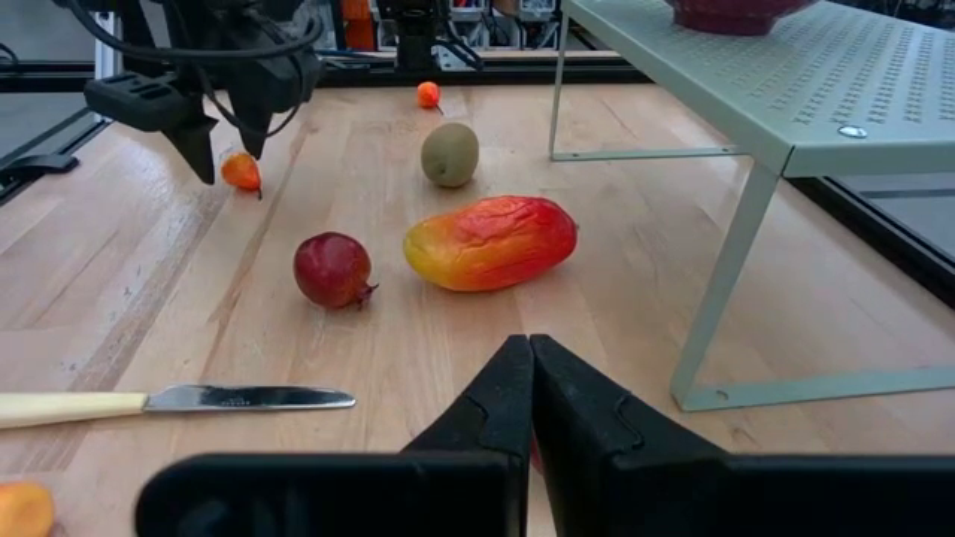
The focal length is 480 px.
Input: Printed on a clear overhead transparency and flipped over, which side of the knife @ [27, 409] would the fruit @ [479, 248] show up on, left or right?
Output: Left.
Input: Suppose the camera were aimed squarely at the knife @ [27, 409]. Which way, right or left, should it pan to center the fruit @ [479, 248]?
Output: Right.
